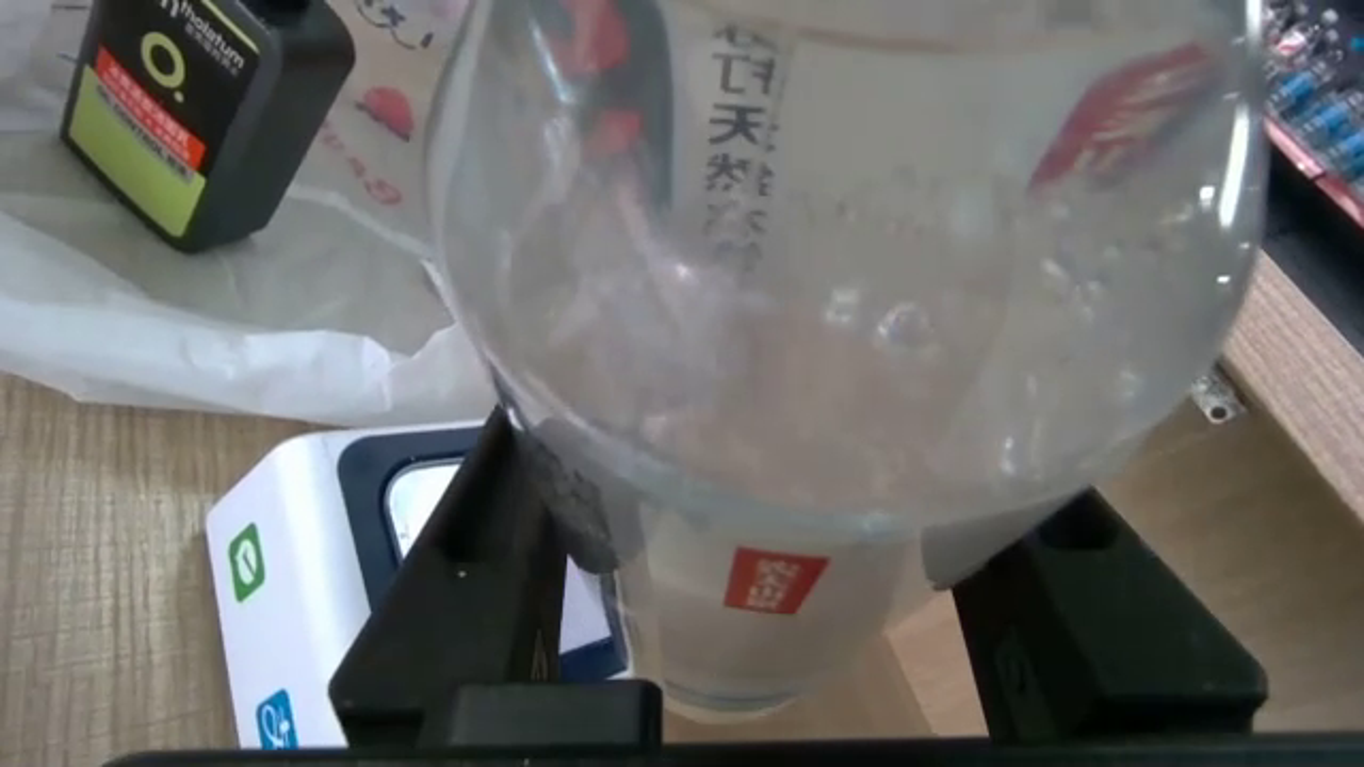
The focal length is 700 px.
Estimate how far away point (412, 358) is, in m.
0.232
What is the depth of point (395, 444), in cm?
19.5
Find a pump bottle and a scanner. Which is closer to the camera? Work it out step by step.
Pump bottle: at (203, 107), depth ≈ 21.8 cm
Scanner: at (367, 495), depth ≈ 18.1 cm
Comparison: 18.1 < 21.8
Answer: scanner
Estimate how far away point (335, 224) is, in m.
0.304
